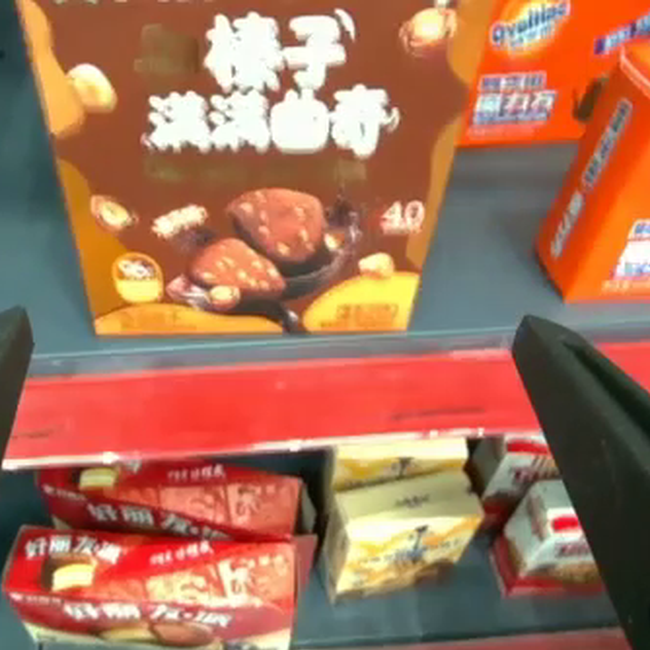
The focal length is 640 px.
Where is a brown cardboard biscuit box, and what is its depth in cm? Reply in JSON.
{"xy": [255, 117], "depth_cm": 20.3}
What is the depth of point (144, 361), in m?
0.271
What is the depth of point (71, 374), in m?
0.272
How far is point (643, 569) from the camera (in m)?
0.084
